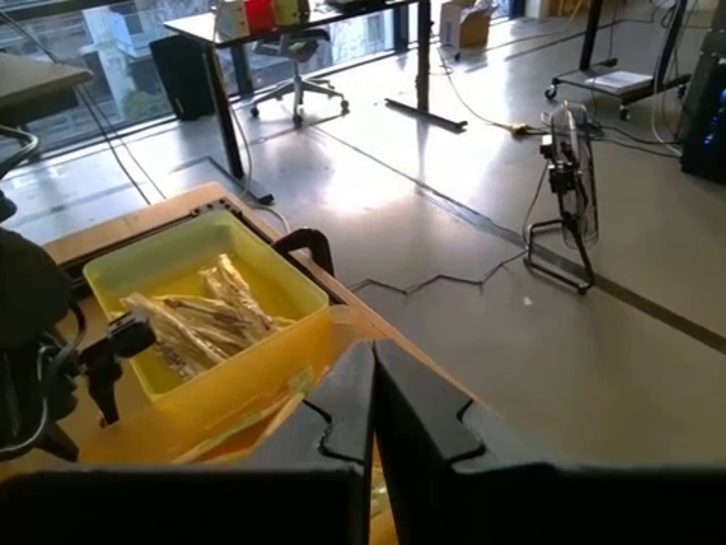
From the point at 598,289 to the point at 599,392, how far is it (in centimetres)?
48.3

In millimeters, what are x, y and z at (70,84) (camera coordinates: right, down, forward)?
(-600, -386, 958)

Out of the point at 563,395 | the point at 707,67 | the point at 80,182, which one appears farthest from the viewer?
the point at 80,182

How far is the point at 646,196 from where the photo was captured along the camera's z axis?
232.9 centimetres

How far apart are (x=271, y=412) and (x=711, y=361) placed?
5.192ft

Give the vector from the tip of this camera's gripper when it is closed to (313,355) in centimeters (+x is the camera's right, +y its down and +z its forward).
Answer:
(-5.1, 6.1, 35.8)

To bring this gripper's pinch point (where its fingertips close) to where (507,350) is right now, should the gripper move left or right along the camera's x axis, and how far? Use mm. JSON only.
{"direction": "right", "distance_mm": 459}

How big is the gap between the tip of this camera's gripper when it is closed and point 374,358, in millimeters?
17

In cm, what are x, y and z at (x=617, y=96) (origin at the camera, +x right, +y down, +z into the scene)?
(153.3, -106.5, 303.4)

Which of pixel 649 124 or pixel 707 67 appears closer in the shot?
pixel 707 67

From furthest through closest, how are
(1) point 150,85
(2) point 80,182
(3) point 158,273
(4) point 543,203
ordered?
(1) point 150,85, (2) point 80,182, (4) point 543,203, (3) point 158,273

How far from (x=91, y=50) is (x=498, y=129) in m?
2.73

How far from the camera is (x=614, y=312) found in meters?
1.72

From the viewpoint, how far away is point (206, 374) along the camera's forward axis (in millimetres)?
402

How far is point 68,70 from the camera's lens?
974 mm

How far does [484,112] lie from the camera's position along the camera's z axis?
10.593 feet

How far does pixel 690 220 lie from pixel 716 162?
0.49 m

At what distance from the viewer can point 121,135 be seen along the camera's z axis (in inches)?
133.68

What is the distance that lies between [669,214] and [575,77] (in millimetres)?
1504

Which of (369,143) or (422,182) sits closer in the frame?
(422,182)

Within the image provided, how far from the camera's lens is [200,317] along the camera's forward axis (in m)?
0.54

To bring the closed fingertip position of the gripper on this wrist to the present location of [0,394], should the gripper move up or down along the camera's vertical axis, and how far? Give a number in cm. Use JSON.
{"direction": "down", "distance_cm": 6.1}

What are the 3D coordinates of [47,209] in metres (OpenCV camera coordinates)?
(-1.766, -0.351, 2.611)

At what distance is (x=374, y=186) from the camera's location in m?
2.55

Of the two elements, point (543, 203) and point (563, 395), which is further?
point (543, 203)

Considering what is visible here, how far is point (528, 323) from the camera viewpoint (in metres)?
1.70

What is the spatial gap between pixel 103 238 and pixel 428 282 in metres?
1.37
